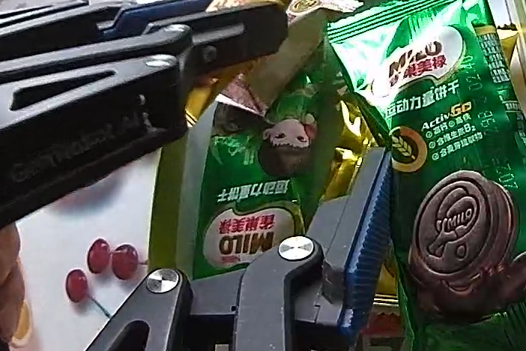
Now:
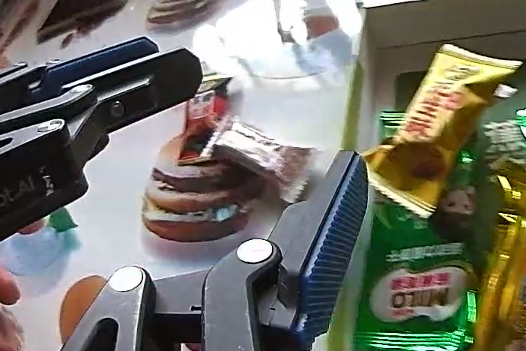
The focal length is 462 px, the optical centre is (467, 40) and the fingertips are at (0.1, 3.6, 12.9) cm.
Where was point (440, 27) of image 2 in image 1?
out of view
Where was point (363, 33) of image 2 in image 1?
out of view
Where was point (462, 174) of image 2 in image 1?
[296, 100]
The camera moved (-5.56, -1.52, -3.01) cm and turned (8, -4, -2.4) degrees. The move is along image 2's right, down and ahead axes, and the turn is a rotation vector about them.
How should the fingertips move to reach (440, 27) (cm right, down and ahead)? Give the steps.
Match in image 1: out of view, so can't triangulate
Depth by eye: about 28.1 cm
Right of the camera = (x - centre x) * depth / focal length = (440 - 467) * 28.1 / 462 = -1.6 cm
Down from the camera = (y - centre y) * depth / focal length = (27 - 40) * 28.1 / 462 = -0.8 cm
Offset = (right, down, depth) - fingertips = (-1.6, -0.8, 28.1) - (0.1, 3.6, 12.9) = (-1.7, -4.4, 15.2) cm
Would closing now pinch that exact spot? no
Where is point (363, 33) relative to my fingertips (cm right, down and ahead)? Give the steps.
Match in image 1: out of view, so can't triangulate
Depth by eye: about 26.0 cm
Right of the camera = (x - centre x) * depth / focal length = (363 - 467) * 26.0 / 462 = -5.9 cm
Down from the camera = (y - centre y) * depth / focal length = (33 - 40) * 26.0 / 462 = -0.4 cm
Offset = (right, down, depth) - fingertips = (-5.9, -0.4, 26.0) - (0.1, 3.6, 12.9) = (-6.0, -4.0, 13.1) cm
Would closing now pinch that exact spot? no
